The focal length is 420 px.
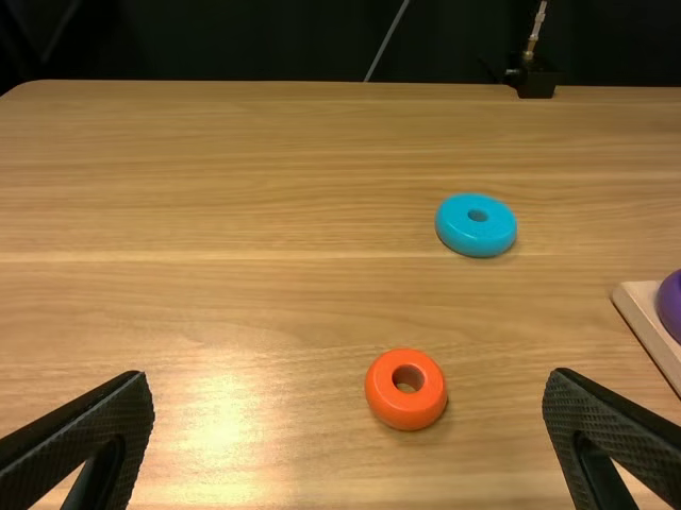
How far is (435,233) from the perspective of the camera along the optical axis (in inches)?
13.19

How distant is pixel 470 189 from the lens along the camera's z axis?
1.260 feet

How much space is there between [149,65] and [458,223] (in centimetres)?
51.4

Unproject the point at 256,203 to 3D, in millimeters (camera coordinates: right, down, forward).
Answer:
(-75, -43, 359)

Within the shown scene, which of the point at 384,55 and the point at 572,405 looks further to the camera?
the point at 384,55

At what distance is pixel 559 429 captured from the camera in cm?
7.7

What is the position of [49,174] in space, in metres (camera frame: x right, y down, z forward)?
(-0.276, -0.073, 0.386)

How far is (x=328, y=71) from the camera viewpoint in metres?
0.59

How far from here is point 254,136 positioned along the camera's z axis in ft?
1.48

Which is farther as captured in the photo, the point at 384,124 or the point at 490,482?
the point at 384,124

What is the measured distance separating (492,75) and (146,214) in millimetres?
500

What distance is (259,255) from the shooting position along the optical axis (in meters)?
0.31

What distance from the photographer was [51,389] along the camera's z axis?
22.7 cm

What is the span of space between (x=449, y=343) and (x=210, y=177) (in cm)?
26.3

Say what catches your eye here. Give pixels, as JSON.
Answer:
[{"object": "orange ring", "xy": [397, 414]}]

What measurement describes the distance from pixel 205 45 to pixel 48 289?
1.390 ft

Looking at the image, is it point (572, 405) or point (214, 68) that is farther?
point (214, 68)

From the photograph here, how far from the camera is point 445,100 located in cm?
53.5
